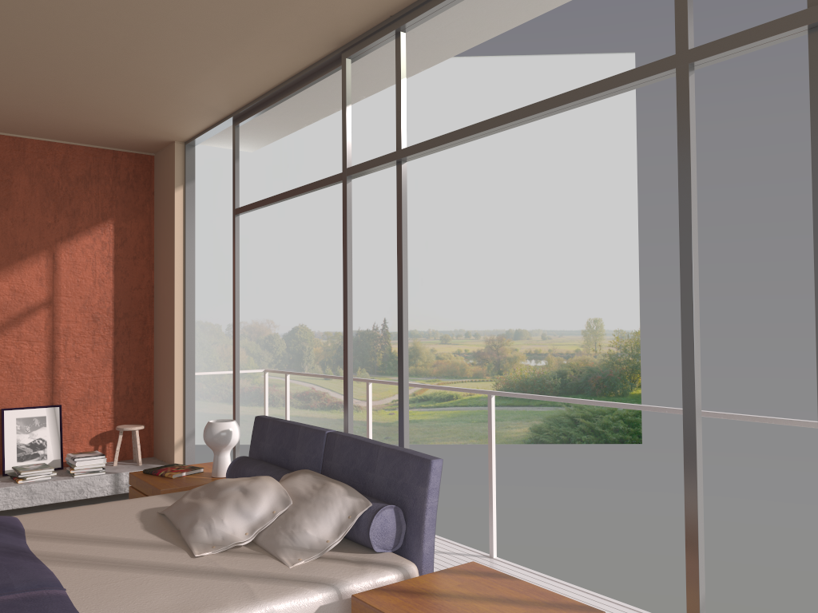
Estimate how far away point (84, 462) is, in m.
5.974
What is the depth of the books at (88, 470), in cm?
597.4
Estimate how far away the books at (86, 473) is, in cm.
599.0
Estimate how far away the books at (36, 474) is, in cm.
576.9
